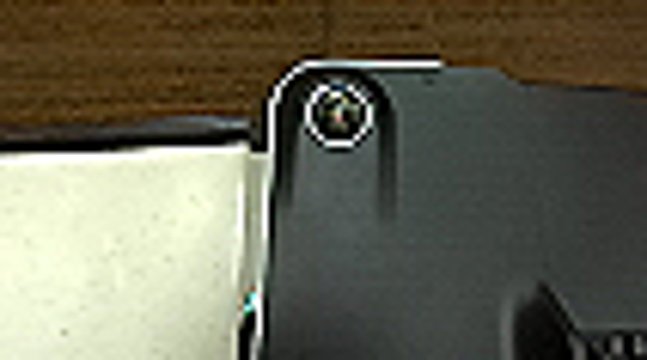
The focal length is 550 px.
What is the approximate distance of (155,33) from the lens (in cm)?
75.9

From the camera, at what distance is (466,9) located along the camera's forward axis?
797 mm

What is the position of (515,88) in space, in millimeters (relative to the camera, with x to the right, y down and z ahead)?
(177, -85, 493)

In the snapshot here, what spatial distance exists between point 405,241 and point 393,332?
71mm

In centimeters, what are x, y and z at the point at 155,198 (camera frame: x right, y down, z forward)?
(-20.3, 2.2, 70.6)

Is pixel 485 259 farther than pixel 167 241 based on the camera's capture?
No

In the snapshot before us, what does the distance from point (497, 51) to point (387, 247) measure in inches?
18.16

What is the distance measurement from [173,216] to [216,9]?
288 mm

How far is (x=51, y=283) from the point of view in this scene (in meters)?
0.701

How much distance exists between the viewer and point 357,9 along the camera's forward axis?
0.779 metres

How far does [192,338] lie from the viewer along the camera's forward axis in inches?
26.36

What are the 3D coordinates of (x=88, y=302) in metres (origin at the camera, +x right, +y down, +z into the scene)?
(-0.268, 0.140, 0.678)

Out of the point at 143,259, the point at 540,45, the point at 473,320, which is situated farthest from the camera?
the point at 540,45

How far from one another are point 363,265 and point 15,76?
1.843ft

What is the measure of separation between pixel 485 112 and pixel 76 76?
21.27 inches

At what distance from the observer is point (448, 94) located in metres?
0.481

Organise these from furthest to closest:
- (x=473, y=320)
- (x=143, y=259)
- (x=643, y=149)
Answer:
(x=143, y=259), (x=643, y=149), (x=473, y=320)

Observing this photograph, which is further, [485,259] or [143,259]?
[143,259]

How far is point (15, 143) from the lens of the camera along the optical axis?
2.419 ft

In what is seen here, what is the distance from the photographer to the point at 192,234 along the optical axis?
68.0 centimetres

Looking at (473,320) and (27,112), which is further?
(27,112)

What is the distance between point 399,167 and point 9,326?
1.707 feet

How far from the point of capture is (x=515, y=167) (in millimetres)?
466
